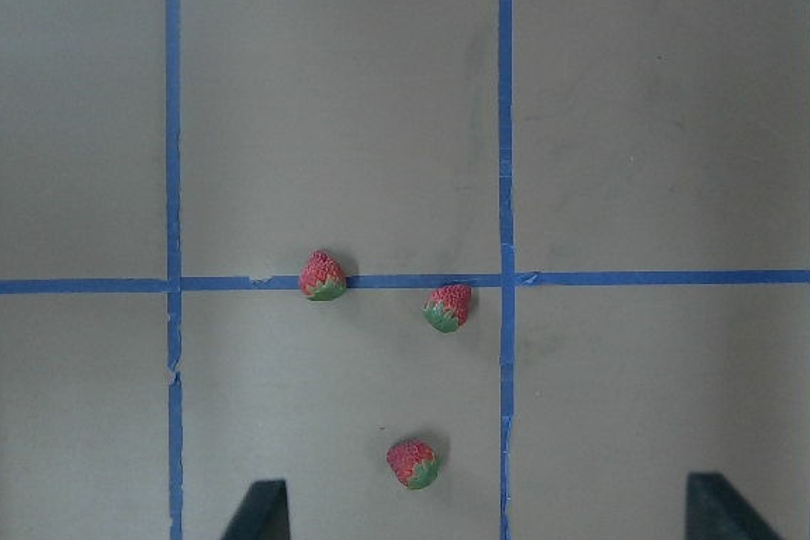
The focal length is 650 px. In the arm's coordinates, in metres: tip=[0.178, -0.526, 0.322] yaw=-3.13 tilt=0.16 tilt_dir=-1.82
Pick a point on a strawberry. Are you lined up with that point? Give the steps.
Strawberry: at (324, 283)
Spot straight below the gripper: (438, 355)
Error right in the picture ≈ -0.079 m
Error up in the picture ≈ 0.055 m
Picture right, in the arm's axes = (cos(yaw), sin(yaw)) = (cos(-3.13), sin(-3.13)) = (-1.000, -0.012)
Picture up, in the arm's axes = (-sin(yaw), cos(yaw)) = (0.012, -1.000)
Move = error right * picture right + error up * picture up = -0.079 * (-1.000, -0.012) + 0.055 * (0.012, -1.000) = (0.080, -0.054) m
Goal = tip + move = (0.178, -0.526) + (0.080, -0.054) = (0.258, -0.580) m
Length of the move = sqrt(0.080^2 + (-0.054)^2) = 0.097 m
Lined up (within 0.02 m)? 0.097 >= 0.02, so no
